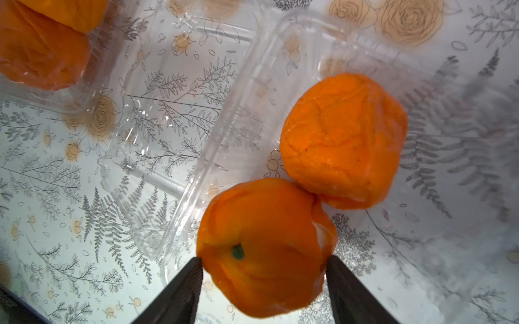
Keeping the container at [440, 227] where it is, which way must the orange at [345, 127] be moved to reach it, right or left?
right
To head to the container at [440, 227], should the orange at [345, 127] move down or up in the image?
down
